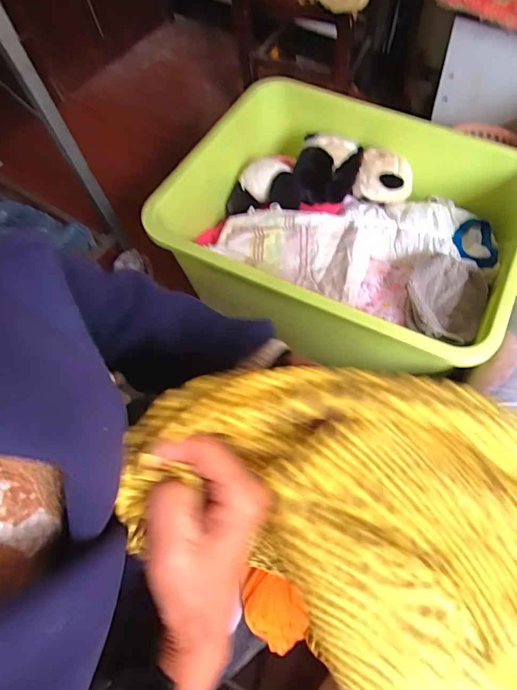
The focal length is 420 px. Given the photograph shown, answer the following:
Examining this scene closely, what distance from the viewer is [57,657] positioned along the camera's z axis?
0.184 m

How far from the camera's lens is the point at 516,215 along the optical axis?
787 millimetres

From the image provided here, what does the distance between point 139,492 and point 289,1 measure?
1.214m

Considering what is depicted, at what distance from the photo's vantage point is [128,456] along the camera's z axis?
24.9cm

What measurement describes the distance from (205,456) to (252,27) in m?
1.618

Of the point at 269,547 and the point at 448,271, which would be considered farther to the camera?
the point at 448,271

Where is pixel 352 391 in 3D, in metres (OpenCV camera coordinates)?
(0.061, 0.029, 0.249)

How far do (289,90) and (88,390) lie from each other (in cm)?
86.0

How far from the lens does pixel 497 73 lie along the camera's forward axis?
3.099ft

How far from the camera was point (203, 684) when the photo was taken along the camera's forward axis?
240 mm

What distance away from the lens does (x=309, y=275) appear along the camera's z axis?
30.77 inches

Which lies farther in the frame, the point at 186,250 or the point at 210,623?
the point at 186,250

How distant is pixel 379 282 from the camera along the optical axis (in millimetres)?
791

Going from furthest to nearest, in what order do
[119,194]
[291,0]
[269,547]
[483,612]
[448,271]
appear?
[119,194], [291,0], [448,271], [269,547], [483,612]

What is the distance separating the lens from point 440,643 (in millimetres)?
232

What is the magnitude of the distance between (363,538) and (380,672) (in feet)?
0.248

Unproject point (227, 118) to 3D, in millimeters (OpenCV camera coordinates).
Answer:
(-46, -444, 857)

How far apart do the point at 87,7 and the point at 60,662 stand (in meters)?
1.884

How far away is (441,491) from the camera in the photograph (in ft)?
0.781

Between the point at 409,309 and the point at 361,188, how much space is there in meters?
0.291

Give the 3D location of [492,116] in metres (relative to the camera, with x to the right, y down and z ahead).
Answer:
(0.620, -0.593, 1.019)

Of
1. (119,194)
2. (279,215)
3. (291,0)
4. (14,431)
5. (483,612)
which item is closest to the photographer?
(14,431)

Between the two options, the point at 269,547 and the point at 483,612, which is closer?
the point at 483,612
